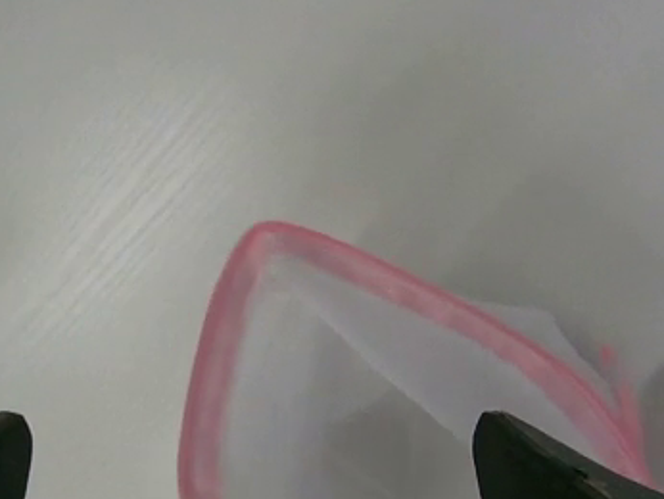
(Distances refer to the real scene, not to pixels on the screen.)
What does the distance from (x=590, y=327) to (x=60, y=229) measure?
226 mm

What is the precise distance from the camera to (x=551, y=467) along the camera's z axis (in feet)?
0.370

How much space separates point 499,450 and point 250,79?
0.742 ft

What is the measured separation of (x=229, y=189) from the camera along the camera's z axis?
319 mm

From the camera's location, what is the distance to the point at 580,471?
0.362ft

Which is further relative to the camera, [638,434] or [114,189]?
[114,189]

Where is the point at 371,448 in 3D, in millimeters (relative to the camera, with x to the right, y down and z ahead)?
(15, 78, 291)

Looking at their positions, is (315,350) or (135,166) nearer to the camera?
(315,350)

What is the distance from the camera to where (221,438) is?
1.000 ft

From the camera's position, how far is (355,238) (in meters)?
0.305

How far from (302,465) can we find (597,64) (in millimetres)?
190

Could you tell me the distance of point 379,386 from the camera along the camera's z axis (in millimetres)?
294

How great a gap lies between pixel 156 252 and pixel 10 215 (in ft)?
0.253

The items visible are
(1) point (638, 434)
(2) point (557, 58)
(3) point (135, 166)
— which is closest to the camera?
(1) point (638, 434)

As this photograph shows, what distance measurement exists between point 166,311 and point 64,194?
2.92 inches

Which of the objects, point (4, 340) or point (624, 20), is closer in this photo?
point (624, 20)

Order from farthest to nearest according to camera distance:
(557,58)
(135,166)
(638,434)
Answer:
(135,166)
(557,58)
(638,434)

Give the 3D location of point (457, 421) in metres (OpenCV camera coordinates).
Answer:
(0.048, 0.066, 0.286)

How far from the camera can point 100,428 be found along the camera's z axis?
316 millimetres

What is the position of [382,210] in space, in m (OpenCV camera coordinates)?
(0.020, -0.015, 0.304)

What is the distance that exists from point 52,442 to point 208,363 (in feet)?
0.271

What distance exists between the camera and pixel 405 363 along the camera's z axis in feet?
0.963

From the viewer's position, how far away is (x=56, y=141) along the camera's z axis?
340mm
